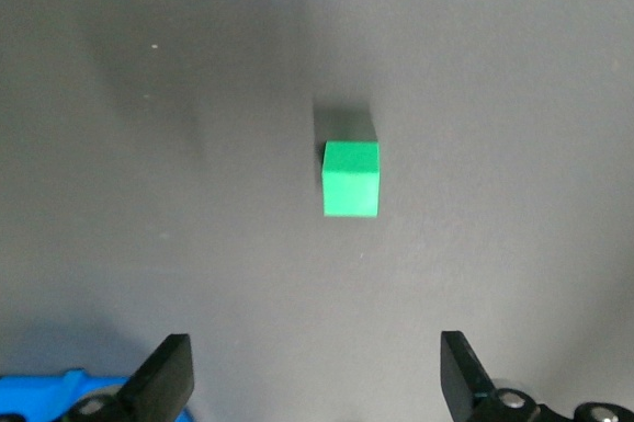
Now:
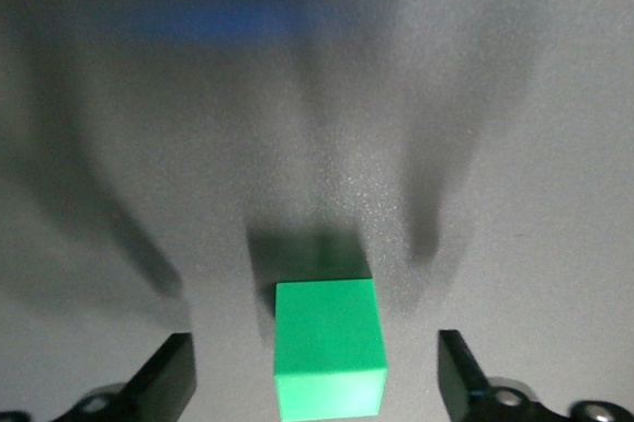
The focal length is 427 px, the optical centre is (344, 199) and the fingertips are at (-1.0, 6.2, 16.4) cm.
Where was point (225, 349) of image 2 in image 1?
[295, 184]
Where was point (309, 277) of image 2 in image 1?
[344, 138]
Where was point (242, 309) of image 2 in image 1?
[306, 159]
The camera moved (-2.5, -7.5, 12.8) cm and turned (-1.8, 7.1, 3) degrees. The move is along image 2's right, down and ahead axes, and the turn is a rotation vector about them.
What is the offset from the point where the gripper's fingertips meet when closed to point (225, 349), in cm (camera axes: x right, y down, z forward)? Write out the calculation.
Same point in image 1: (295, 184)
Lens distortion: small
Corrected for the turn = (295, 184) rotated by (1.8, -7.1, -3) degrees = (239, 174)
Disparity in y = 174 − 349 = -175 px
Pixels from centre = 174 − 199 = -25 px
Depth = (focal length × move down − pixels from centre × move ahead) / disparity = (427 × (-7.5) − (-25) × 12.8) / (-175) = (-3202.5 − (-320)) / (-175) = -2882.5 / (-175) = 16.5 cm
Right of the camera = (x − centre x) × depth / focal length = (225 − 344) × 16.5 / 427 = -4.6 cm
Down from the camera = (y − centre y) × depth / focal length = (349 − 199) × 16.5 / 427 = 5.8 cm
From the fingertips = (right, down, depth) − fingertips = (-4.6, 5.8, 16.5) − (-1.0, 6.2, 16.4) = (-3.6, -0.4, 0.1) cm
Between the fingers? maybe
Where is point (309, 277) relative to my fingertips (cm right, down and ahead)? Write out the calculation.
Same point in image 1: (344, 138)
Lens distortion: small
Corrected for the turn = (344, 138) rotated by (1.8, -7.1, -3) degrees = (287, 125)
Disparity in y = 125 − 277 = -152 px
Pixels from centre = 125 − 199 = -74 px
Depth = (focal length × move down − pixels from centre × move ahead) / disparity = (427 × (-7.5) − (-74) × 12.8) / (-152) = (-3202.5 − (-947.2)) / (-152) = -2255.3 / (-152) = 14.8 cm
Right of the camera = (x − centre x) × depth / focal length = (309 − 344) × 14.8 / 427 = -1.2 cm
Down from the camera = (y − centre y) × depth / focal length = (277 − 199) × 14.8 / 427 = 2.7 cm
From the fingertips = (right, down, depth) − fingertips = (-1.2, 2.7, 14.8) − (-1.0, 6.2, 16.4) = (-0.2, -3.5, -1.6) cm
Between the fingers? no
